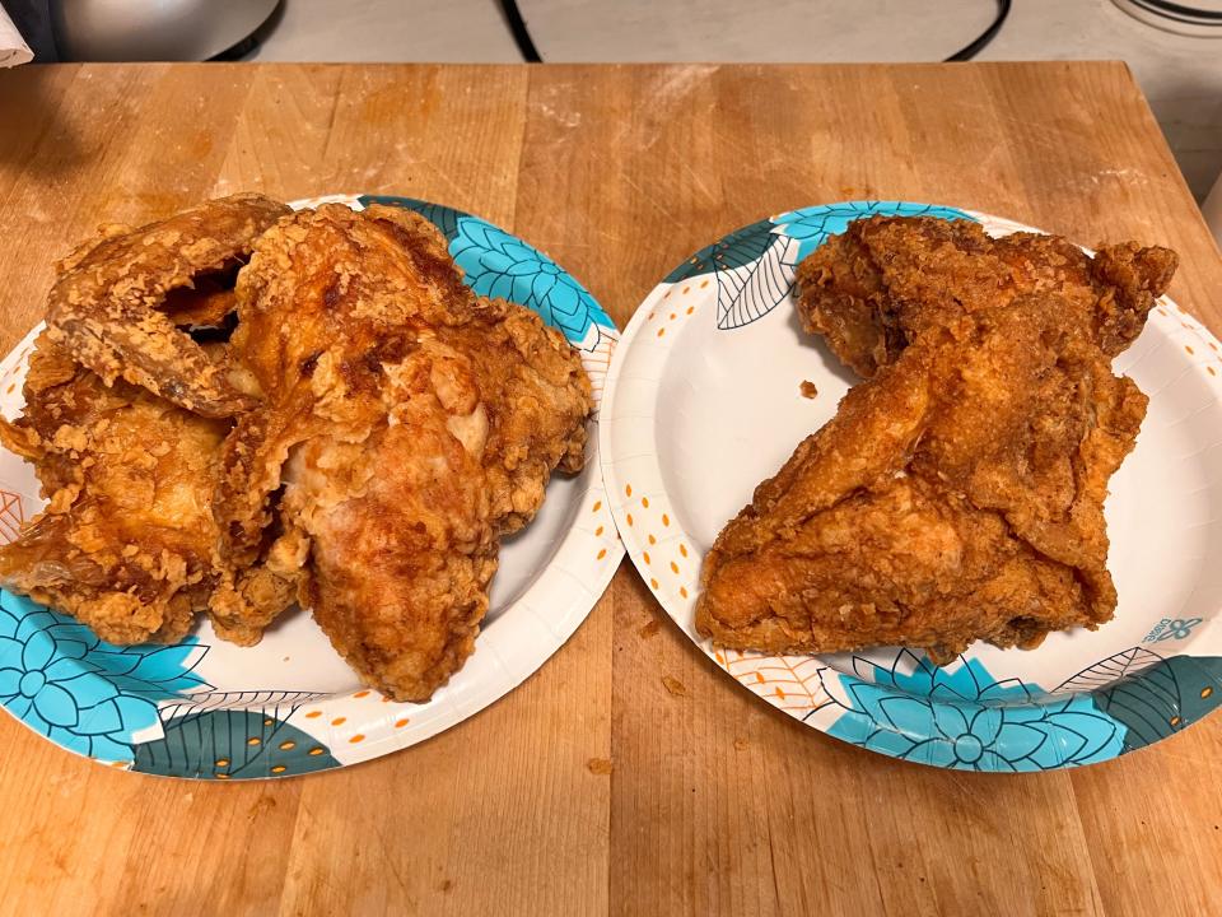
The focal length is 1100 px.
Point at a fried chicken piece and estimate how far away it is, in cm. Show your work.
Location: (390, 434)
Opposite edges: (371, 209), (413, 698)
Span in pixels = √((413 − 371)² + (698 − 209)²) = 491 px
True span ≈ 16.0 cm
Depth = focal length × true span ÷ span in pixels = 1100 × 16.0 ÷ 491 = 35.8 cm
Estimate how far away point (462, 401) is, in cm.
36.1
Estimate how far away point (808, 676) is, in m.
0.37
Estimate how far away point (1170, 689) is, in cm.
36.9
